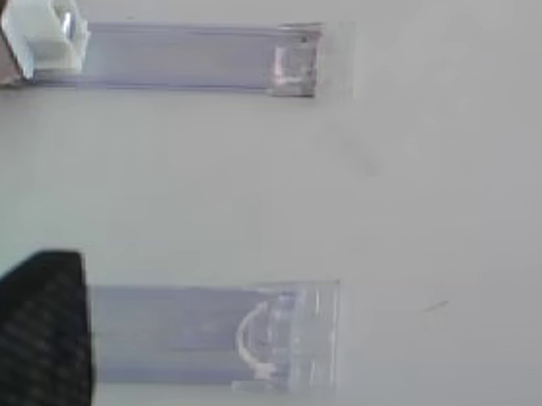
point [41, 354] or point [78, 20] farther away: point [78, 20]
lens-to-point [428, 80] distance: 0.396 meters
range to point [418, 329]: 0.339 meters
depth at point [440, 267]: 0.351 meters
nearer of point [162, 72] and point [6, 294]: point [6, 294]
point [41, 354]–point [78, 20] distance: 0.322 meters
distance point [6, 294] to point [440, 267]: 0.260 meters
